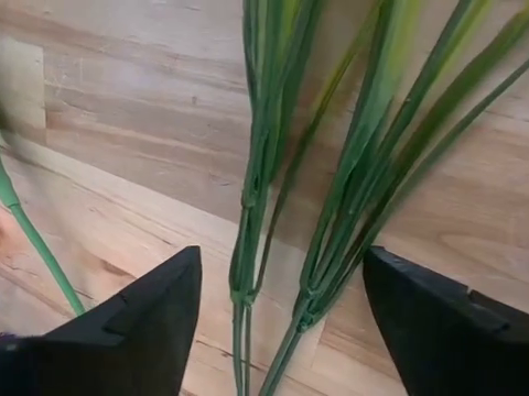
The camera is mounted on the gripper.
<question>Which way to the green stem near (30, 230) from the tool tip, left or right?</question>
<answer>left</answer>
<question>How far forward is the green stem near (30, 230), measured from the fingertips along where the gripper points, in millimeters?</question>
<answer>approx. 28 millimeters</answer>
